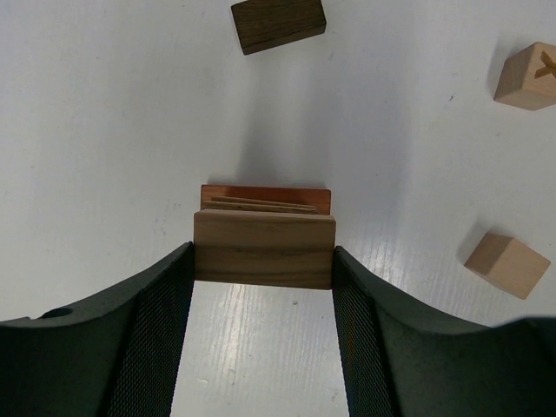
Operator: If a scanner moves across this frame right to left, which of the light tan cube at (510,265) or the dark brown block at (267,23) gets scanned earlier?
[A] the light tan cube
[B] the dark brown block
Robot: A
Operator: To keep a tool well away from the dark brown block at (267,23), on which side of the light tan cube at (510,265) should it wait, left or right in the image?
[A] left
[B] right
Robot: B
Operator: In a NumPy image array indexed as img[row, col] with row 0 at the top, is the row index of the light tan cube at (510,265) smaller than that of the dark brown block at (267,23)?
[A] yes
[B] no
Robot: B
